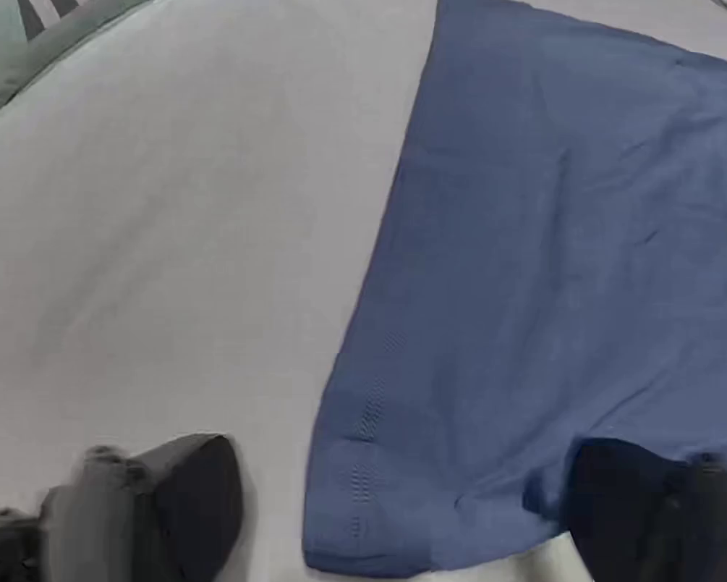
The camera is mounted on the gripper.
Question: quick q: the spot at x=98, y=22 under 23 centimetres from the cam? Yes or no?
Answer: No

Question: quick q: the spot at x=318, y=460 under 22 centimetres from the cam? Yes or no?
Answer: Yes

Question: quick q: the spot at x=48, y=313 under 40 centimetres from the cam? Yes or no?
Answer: Yes

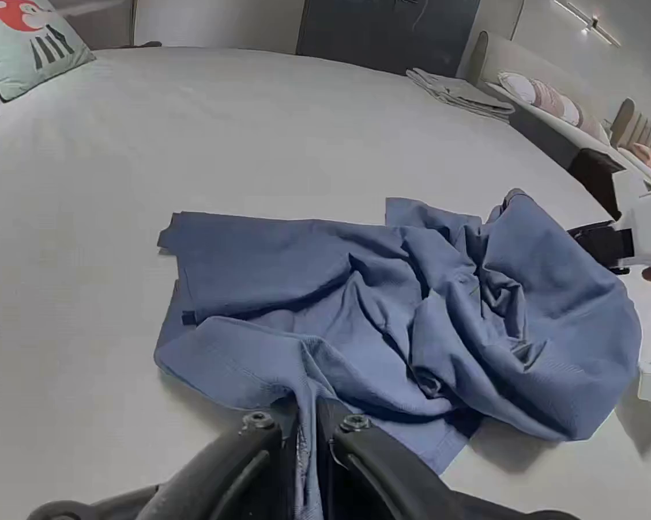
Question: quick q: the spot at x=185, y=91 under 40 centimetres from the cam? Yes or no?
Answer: No

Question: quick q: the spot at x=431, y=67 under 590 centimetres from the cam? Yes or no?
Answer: Yes

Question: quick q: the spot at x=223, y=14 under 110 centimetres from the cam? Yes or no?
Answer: No

